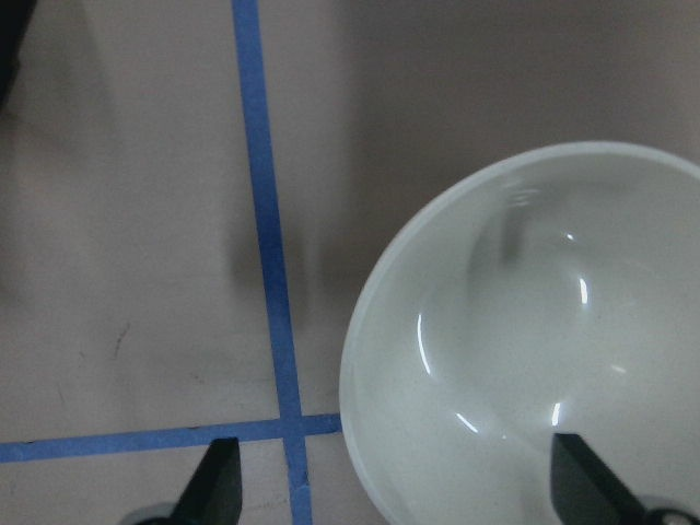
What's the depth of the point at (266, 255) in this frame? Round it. Approx. 9 inches
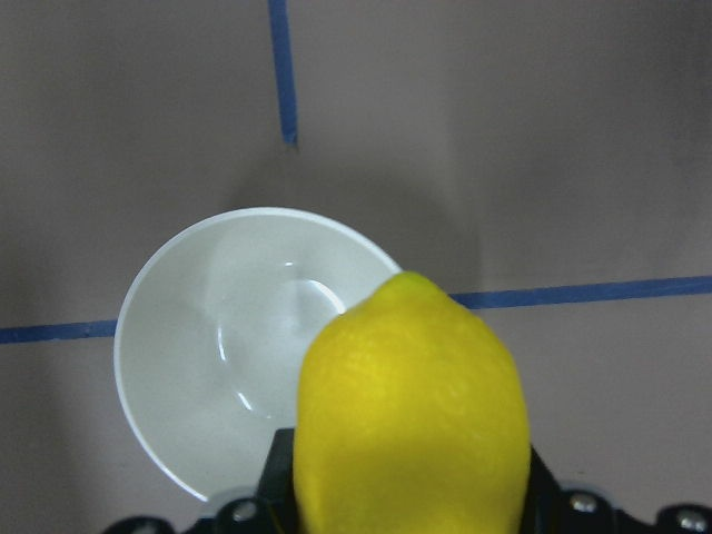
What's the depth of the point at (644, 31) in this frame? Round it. Approx. 10 inches
